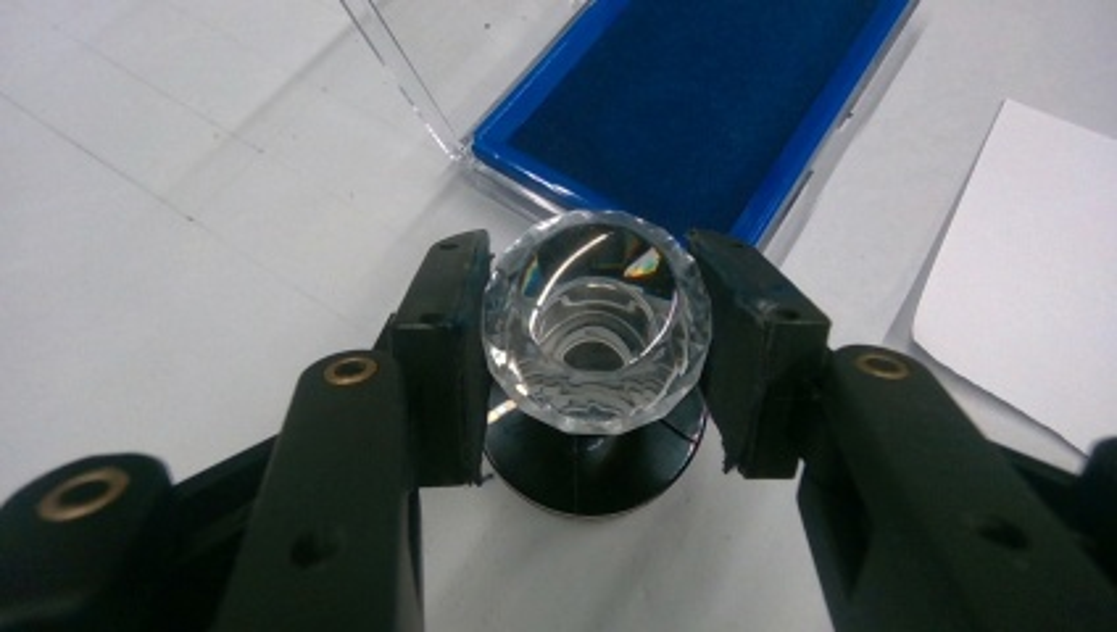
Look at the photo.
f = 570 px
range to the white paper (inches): 6.1
